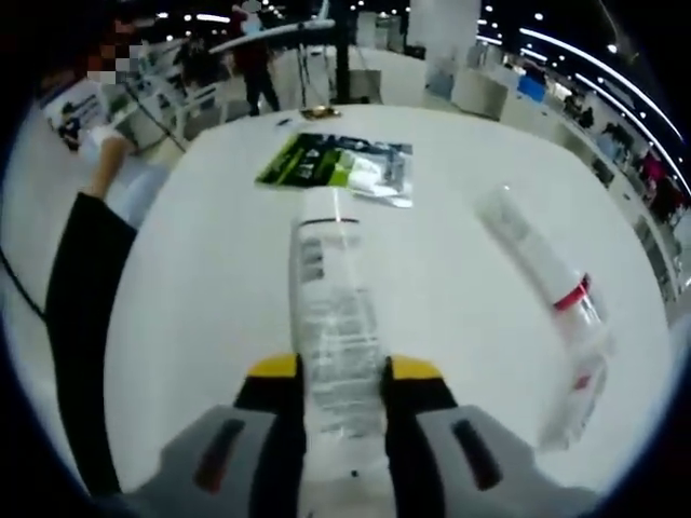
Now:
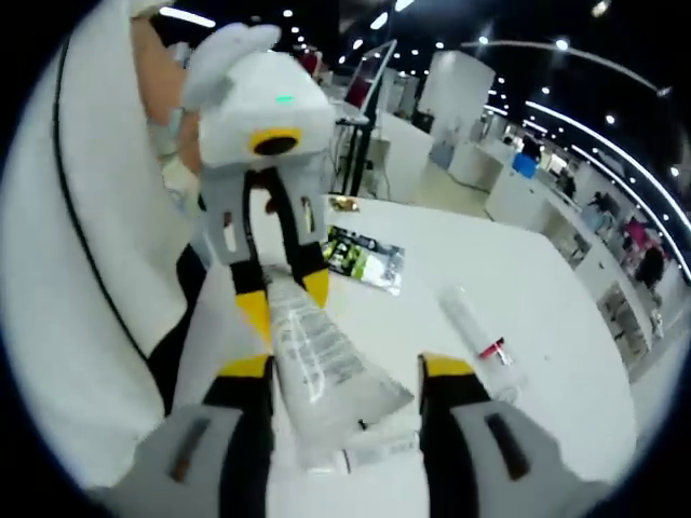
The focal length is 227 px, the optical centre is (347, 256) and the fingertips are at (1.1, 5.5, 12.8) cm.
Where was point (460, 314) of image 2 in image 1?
[519, 236]
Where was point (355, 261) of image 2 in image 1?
[334, 167]
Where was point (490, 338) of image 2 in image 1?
[573, 275]
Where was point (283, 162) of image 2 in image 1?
out of view
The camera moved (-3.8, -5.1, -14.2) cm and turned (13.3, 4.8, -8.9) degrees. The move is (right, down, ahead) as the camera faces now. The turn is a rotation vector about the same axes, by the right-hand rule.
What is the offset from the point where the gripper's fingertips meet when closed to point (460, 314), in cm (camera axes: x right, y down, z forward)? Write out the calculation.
Match in image 1: (519, 236)
Lens distortion: too large to triangulate
Depth by eye: about 31.3 cm
Right of the camera: about 17.6 cm
Down from the camera: about 9.1 cm
Offset = (right, down, depth) - fingertips = (17.6, 9.1, 31.3) - (1.1, 5.5, 12.8) = (16.5, 3.6, 18.5) cm
Between the fingers? no
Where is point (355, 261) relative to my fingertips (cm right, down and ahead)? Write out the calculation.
Match in image 1: (334, 167)
Lens distortion: too large to triangulate
Depth by eye: about 38.5 cm
Right of the camera: about 1.5 cm
Down from the camera: about 0.9 cm
Offset = (right, down, depth) - fingertips = (1.5, 0.9, 38.5) - (1.1, 5.5, 12.8) = (0.4, -4.6, 25.7) cm
Between the fingers? no
